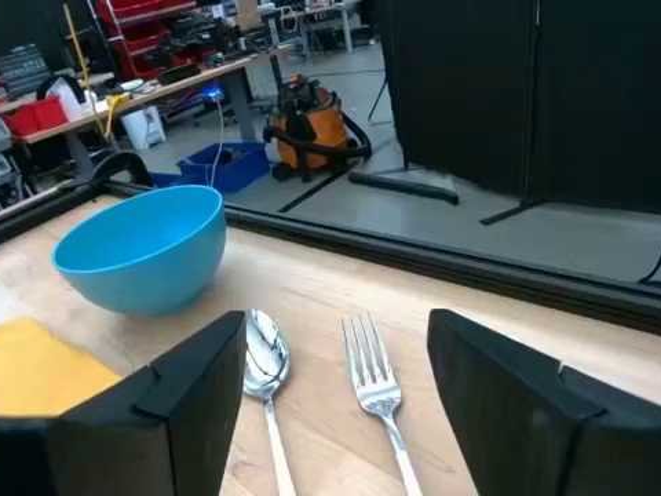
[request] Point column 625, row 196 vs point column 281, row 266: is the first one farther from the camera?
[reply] Yes
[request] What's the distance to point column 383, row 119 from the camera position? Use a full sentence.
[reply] Point column 383, row 119 appears at a camera distance of 3.73 metres.
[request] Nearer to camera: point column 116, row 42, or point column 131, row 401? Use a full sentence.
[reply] Comparing point column 116, row 42 with point column 131, row 401, the nearer to the camera is point column 131, row 401.
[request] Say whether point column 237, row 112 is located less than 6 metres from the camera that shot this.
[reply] Yes
